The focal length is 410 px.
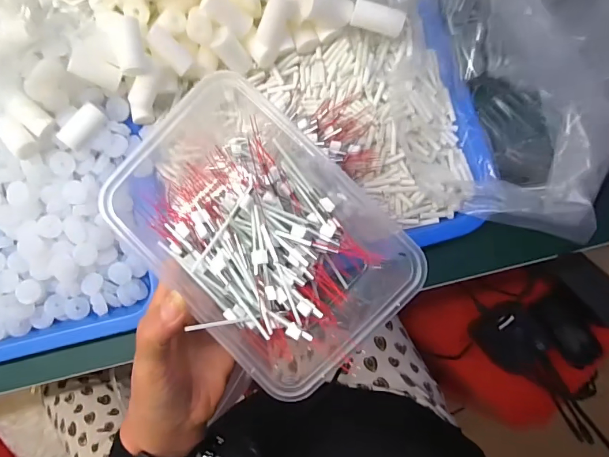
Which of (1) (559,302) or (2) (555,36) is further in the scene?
(1) (559,302)

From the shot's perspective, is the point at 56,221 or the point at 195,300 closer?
the point at 195,300

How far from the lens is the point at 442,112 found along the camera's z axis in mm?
380

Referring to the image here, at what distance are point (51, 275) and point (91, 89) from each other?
0.556 feet

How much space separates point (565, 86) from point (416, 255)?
22.2cm

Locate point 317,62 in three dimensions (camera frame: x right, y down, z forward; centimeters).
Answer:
(1.0, -15.0, 38.1)

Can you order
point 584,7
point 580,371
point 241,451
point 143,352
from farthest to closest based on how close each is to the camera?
point 580,371 → point 584,7 → point 241,451 → point 143,352

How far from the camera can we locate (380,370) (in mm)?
505

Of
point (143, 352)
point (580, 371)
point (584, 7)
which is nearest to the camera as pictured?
point (143, 352)

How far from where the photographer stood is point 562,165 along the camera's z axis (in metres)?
0.328

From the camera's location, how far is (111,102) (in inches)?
13.91

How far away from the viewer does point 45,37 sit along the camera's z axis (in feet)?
1.055

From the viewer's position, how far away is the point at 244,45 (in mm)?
348

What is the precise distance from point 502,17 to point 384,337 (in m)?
0.357

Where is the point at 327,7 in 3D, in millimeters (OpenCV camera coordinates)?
(17, -177, 340)

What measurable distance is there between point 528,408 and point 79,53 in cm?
77.2

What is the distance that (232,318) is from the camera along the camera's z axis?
0.240m

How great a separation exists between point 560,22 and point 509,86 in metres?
0.054

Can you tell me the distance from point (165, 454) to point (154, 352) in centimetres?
9.6

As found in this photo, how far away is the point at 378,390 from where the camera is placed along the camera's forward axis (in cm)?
49.5

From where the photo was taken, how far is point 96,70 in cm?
32.7

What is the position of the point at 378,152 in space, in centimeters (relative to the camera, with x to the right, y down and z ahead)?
(6.2, -6.6, 37.0)

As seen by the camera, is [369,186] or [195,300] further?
[369,186]
